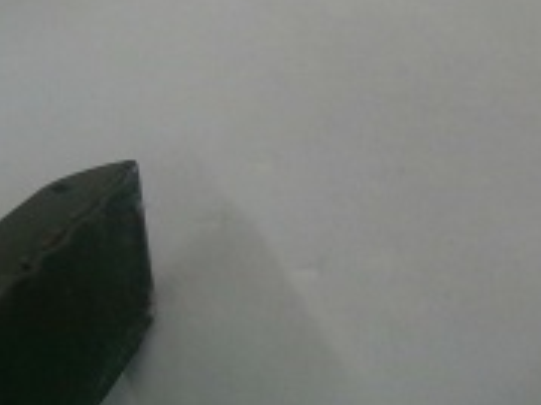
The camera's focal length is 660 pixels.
Prompt: Pixel (379, 394) is how far from the camera (centimeters)?
Response: Its depth is about 9.3 centimeters.

Prompt: Please identify which of pixel (436, 370) and pixel (373, 37) is nearest the camera.
Response: Pixel (436, 370) is closer to the camera.

Prompt: Could you figure out which of pixel (58, 188) and pixel (469, 116) is farther away?
Response: Pixel (469, 116) is the farther one.

Prompt: camera to pixel (430, 279) distance pls
(in centimeters)
Response: About 9.8 centimeters.

